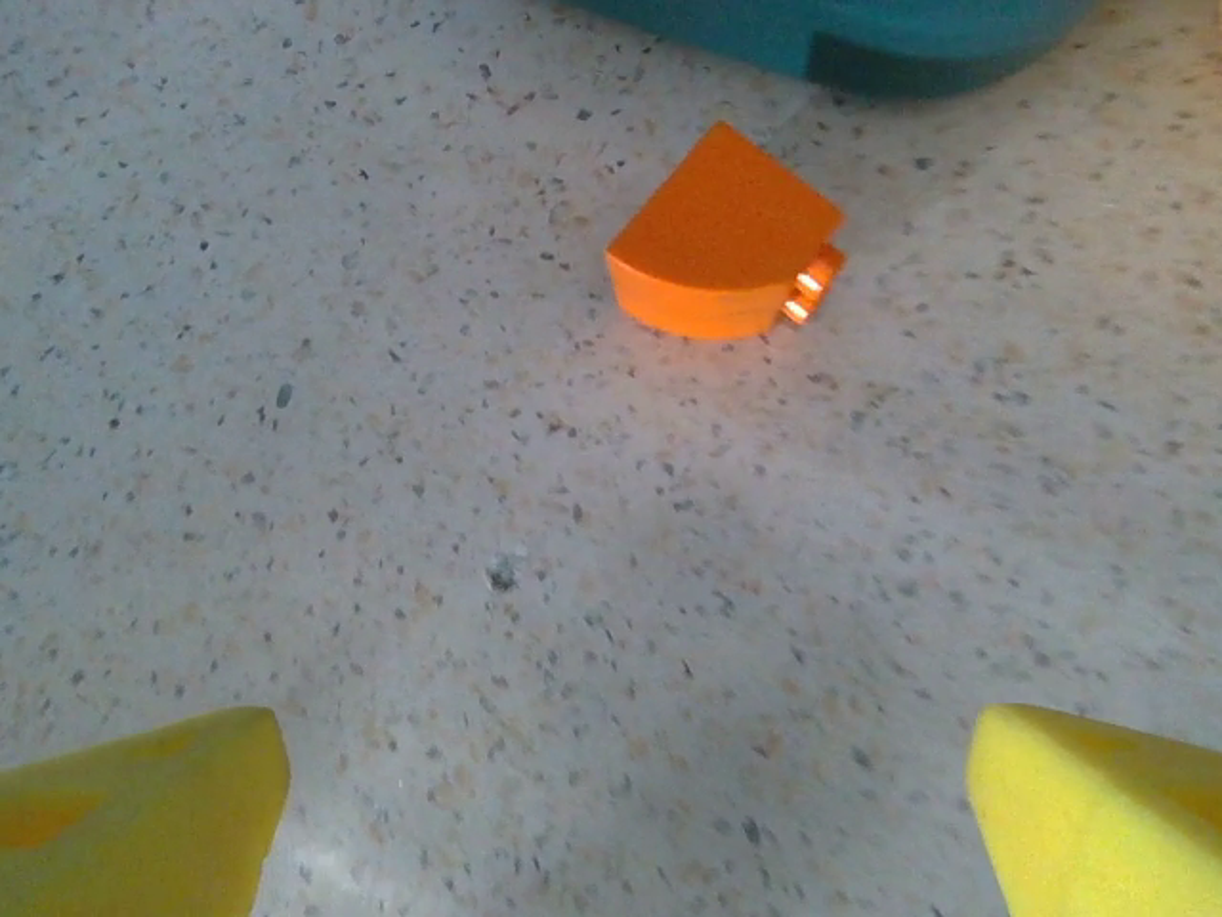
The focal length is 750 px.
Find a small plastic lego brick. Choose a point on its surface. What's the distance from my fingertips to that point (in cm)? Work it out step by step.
Where the fingertips would meet: at (625, 743), depth: about 9.3 cm
Small plastic lego brick: at (724, 258), depth: about 12.9 cm
Forward = object depth - fingertip depth = 12.9 - 9.3 = 3.6 cm
Right of the fingertips: about 1.8 cm
Down from the fingertips: about -7.0 cm
Total distance = sqrt(forward^2 + right^2 + down^2) = sqrt(3.6^2 + 1.8^2 + (-7.0)^2) = 8.1 cm
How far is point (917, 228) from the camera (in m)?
0.16
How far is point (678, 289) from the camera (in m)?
0.13
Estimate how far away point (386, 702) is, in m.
0.16
